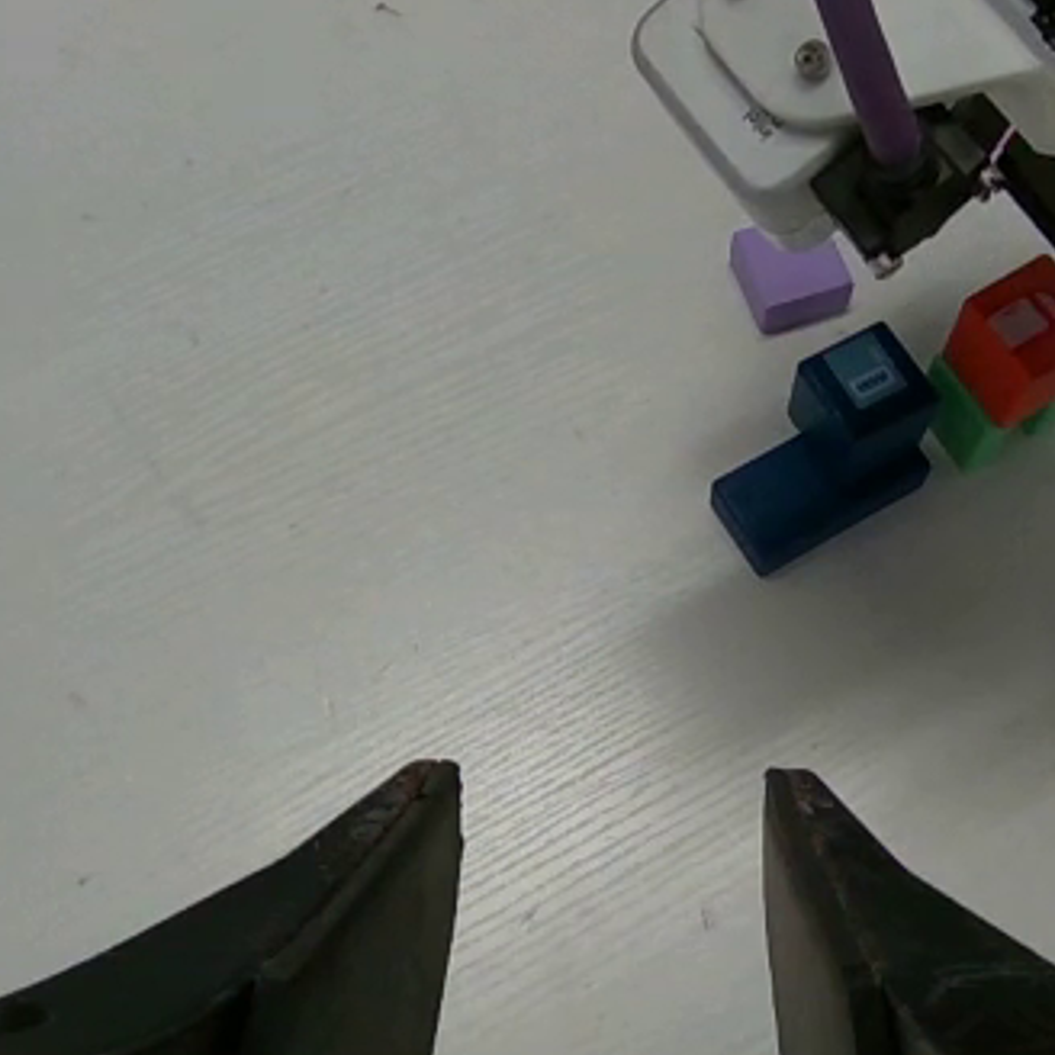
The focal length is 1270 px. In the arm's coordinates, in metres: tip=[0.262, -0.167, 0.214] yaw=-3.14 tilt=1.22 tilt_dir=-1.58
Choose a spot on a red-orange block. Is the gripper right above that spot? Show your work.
Red-orange block: pixel (1030, 332)
Where the gripper would land: (601, 964)
Gap right in the image ≈ 0.110 m
Gap up in the image ≈ 0.159 m
Image right, in the arm's axes = (cos(yaw), sin(yaw)) = (cos(-3.14), sin(-3.14)) = (-1.000, -0.002)
Image up, in the arm's axes = (-sin(yaw), cos(yaw)) = (0.002, -1.000)
Move = gap right · image right + gap up · image up = 0.110 · (-1.000, -0.002) + 0.159 · (0.002, -1.000) = (-0.110, -0.159) m
New position = tip + move = (0.262, -0.167) + (-0.110, -0.159) = (0.152, -0.326) m
Distance to move = √((-0.110)² + (-0.159)²) = 0.193 m
Lined up (within 0.02 m)? 0.193 ≥ 0.02, so no
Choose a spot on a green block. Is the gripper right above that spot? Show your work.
Green block: pixel (972, 439)
Where the gripper would land: (601, 964)
Gap right in the image ≈ 0.106 m
Gap up in the image ≈ 0.150 m
Image right, in the arm's axes = (cos(yaw), sin(yaw)) = (cos(-3.14), sin(-3.14)) = (-1.000, -0.002)
Image up, in the arm's axes = (-sin(yaw), cos(yaw)) = (0.002, -1.000)
Move = gap right · image right + gap up · image up = 0.106 · (-1.000, -0.002) + 0.150 · (0.002, -1.000) = (-0.106, -0.150) m
New position = tip + move = (0.262, -0.167) + (-0.106, -0.150) = (0.156, -0.317) m
Distance to move = √((-0.106)² + (-0.150)²) = 0.184 m
Lined up (within 0.02 m)? 0.184 ≥ 0.02, so no
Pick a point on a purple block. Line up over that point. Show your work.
Purple block: pixel (792, 287)
Where the gripper would land: (601, 964)
Gap right in the image ≈ 0.055 m
Gap up in the image ≈ 0.203 m
Image right, in the arm's axes = (cos(yaw), sin(yaw)) = (cos(-3.14), sin(-3.14)) = (-1.000, -0.002)
Image up, in the arm's axes = (-sin(yaw), cos(yaw)) = (0.002, -1.000)
Move = gap right · image right + gap up · image up = 0.055 · (-1.000, -0.002) + 0.203 · (0.002, -1.000) = (-0.055, -0.203) m
New position = tip + move = (0.262, -0.167) + (-0.055, -0.203) = (0.207, -0.370) m
Distance to move = √((-0.055)² + (-0.203)²) = 0.210 m
Lined up before moving (within 0.02 m)? 0.210 ≥ 0.02, so no
